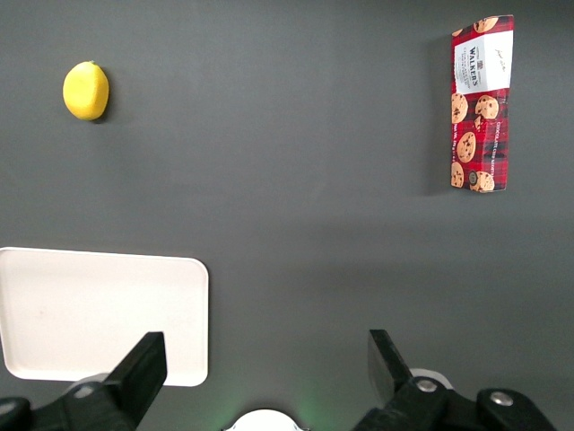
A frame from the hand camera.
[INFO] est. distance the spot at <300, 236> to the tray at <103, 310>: 38 cm.
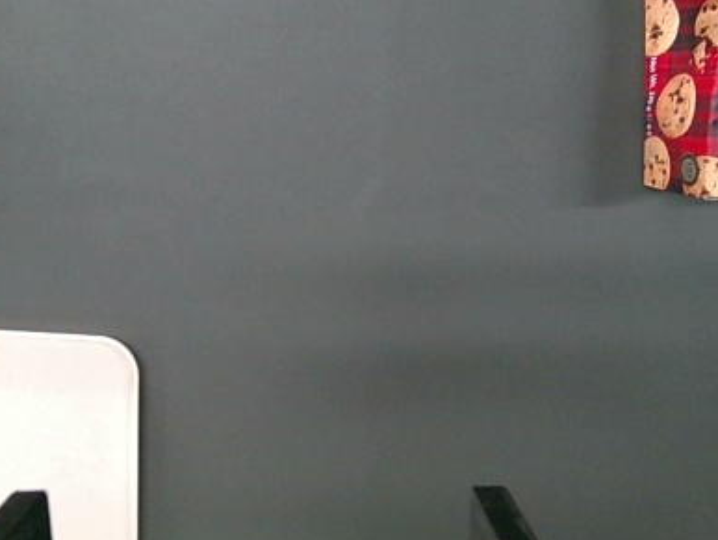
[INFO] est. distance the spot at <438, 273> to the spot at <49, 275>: 32 cm.
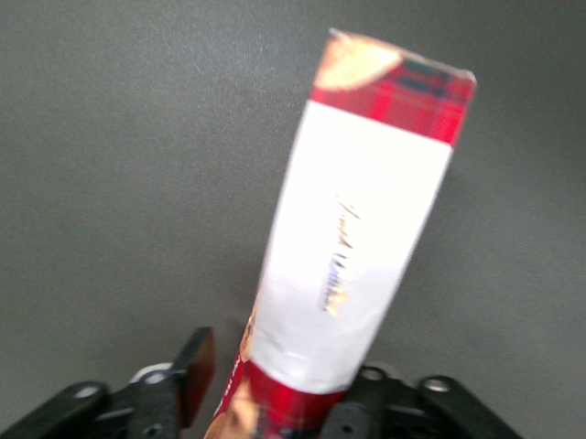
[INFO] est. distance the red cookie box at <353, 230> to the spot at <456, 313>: 11 cm.
